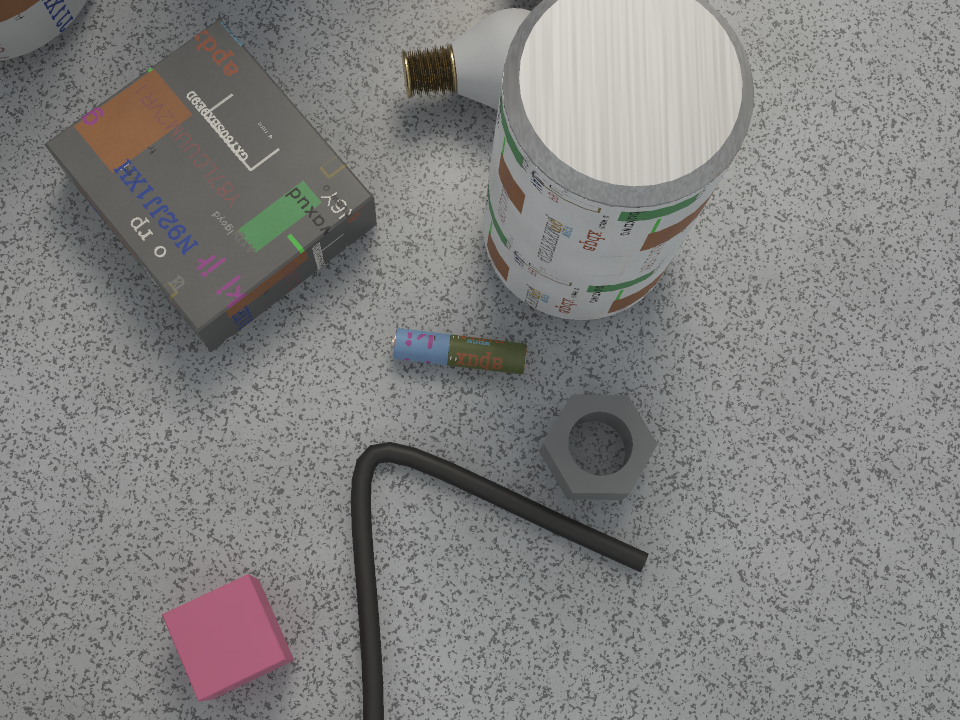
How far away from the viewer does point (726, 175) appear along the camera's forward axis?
18.44 inches

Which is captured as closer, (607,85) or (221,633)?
(607,85)

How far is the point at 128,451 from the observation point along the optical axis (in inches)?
17.21

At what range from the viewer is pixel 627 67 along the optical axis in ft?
1.13

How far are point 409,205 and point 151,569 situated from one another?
5.89 inches

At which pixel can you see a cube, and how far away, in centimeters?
(227, 637), 39.8 centimeters

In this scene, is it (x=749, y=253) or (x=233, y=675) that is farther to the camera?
(x=749, y=253)

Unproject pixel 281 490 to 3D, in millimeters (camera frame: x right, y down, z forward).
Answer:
(-65, 43, 436)

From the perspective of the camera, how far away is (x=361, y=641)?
422 millimetres

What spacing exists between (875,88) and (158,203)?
256 mm

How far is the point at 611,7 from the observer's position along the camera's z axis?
347 millimetres

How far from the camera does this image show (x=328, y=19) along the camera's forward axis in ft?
1.56

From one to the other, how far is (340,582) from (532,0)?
0.22 m

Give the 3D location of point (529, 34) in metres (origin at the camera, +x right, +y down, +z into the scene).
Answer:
(0.013, -0.084, 0.344)

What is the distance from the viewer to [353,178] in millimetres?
432

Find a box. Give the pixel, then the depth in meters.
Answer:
[215, 183], 0.429 meters

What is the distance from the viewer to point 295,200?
0.43 m

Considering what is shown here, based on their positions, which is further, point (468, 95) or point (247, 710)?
point (468, 95)

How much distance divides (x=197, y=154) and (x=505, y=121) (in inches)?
5.08
